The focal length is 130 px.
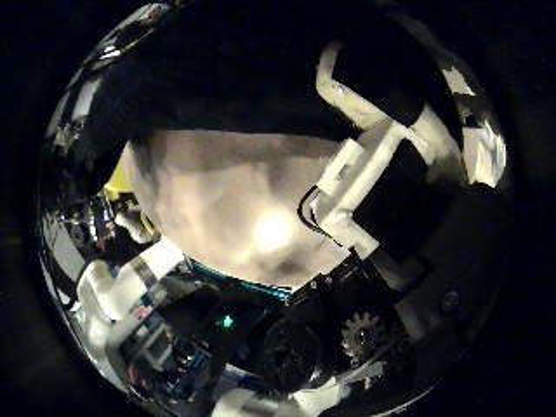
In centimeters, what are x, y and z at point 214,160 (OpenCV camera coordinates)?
(-6.9, -5.2, 14.2)

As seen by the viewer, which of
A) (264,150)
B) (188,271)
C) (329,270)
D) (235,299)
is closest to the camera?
(264,150)

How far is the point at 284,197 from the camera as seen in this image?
13.3 cm

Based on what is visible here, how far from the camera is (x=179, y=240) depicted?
0.231m

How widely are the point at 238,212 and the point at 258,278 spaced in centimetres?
11.6

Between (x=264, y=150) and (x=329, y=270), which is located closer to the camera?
(x=264, y=150)

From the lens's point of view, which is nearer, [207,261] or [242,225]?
[242,225]

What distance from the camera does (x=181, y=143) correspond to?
0.485 feet

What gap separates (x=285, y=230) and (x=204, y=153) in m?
0.135

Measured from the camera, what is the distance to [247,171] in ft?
0.442

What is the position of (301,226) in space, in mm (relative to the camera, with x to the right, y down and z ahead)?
(30, 23, 138)

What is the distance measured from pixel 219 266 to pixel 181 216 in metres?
0.112

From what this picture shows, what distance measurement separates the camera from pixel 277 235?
152 millimetres

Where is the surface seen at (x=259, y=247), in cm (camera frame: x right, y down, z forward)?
(-1.8, 5.6, 16.7)

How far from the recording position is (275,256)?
164 millimetres

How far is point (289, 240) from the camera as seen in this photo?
0.149 metres

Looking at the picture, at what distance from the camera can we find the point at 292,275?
168mm

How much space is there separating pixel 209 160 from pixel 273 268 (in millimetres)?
165

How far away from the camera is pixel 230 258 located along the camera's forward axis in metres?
0.194

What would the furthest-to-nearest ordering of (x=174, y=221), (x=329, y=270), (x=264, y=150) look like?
(x=174, y=221) > (x=329, y=270) > (x=264, y=150)

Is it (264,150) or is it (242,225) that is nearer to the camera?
(264,150)

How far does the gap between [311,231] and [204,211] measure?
0.484 ft

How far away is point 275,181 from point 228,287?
33.7cm
